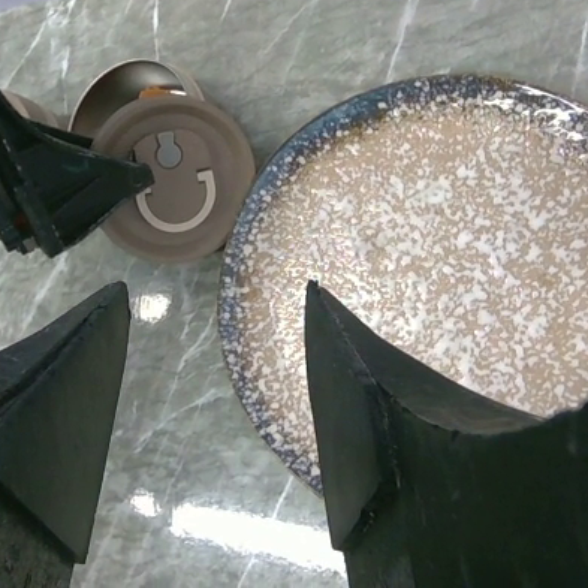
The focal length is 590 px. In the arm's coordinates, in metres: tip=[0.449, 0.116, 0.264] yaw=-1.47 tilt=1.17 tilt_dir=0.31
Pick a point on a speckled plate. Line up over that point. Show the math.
Speckled plate: at (487, 222)
Going straight down, the gripper lands at: (403, 343)
Error right in the picture ≈ 0.054 m
Error up in the picture ≈ 0.070 m
Picture right, in the arm's axes = (cos(yaw), sin(yaw)) = (cos(-1.47), sin(-1.47)) = (0.101, -0.995)
Picture up, in the arm's axes = (-sin(yaw), cos(yaw)) = (0.995, 0.101)
Move = error right × picture right + error up × picture up = 0.054 × (0.101, -0.995) + 0.070 × (0.995, 0.101) = (0.075, -0.047) m
Target = tip + move = (0.449, 0.116) + (0.075, -0.047) = (0.524, 0.069) m
Length of the move = √(0.075² + (-0.047)²) = 0.089 m
Lined up already (within 0.02 m)? 0.089 ≥ 0.02, so no
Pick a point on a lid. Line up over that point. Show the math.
Lid: at (198, 153)
Going straight down, the gripper lands at: (403, 343)
Error right in the picture ≈ -0.118 m
Error up in the picture ≈ 0.126 m
Picture right, in the arm's axes = (cos(yaw), sin(yaw)) = (cos(-1.47), sin(-1.47)) = (0.101, -0.995)
Picture up, in the arm's axes = (-sin(yaw), cos(yaw)) = (0.995, 0.101)
Move = error right × picture right + error up × picture up = -0.118 × (0.101, -0.995) + 0.126 × (0.995, 0.101) = (0.113, 0.130) m
Target = tip + move = (0.449, 0.116) + (0.113, 0.130) = (0.562, 0.246) m
Length of the move = √(0.113² + 0.130²) = 0.172 m
Lined up already (within 0.02 m)? 0.172 ≥ 0.02, so no
